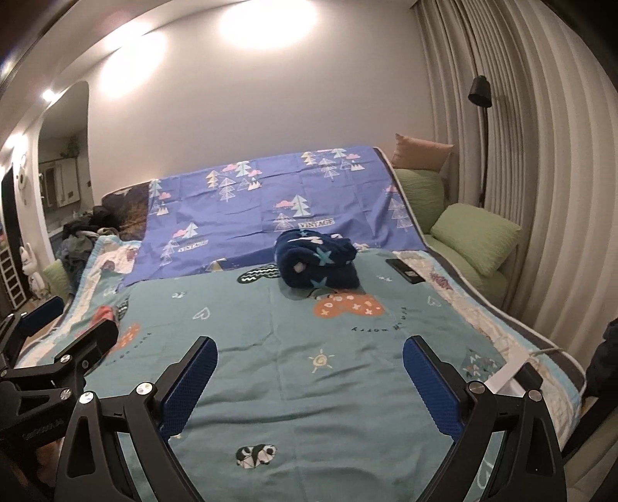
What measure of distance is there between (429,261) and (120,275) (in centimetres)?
143.2

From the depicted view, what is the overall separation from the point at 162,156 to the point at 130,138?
0.379 m

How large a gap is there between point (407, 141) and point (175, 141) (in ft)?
4.888

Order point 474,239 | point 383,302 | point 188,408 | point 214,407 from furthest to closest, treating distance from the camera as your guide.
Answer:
point 474,239 → point 383,302 → point 214,407 → point 188,408

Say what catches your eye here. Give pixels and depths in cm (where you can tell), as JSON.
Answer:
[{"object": "curtain", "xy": [541, 154]}, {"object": "purple sheet", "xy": [262, 196], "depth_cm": 120.3}]

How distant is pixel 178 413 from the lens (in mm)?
65

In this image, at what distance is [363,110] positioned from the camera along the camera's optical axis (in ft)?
4.081

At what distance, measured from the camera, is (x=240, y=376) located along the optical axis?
32.6cm

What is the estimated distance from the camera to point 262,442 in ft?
0.738

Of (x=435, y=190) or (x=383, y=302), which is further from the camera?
(x=435, y=190)

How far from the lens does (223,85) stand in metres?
1.119

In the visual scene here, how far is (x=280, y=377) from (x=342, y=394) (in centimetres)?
9.5

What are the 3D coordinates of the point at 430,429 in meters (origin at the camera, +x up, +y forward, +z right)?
(-0.209, 0.233, 0.157)

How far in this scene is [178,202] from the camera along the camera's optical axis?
1.228 m

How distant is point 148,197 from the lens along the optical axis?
3.940 feet

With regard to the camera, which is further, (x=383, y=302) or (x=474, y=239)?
(x=474, y=239)

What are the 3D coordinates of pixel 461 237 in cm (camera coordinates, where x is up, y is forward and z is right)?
(16.6, 100.0, 73.8)

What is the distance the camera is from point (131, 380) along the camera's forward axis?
0.932 feet
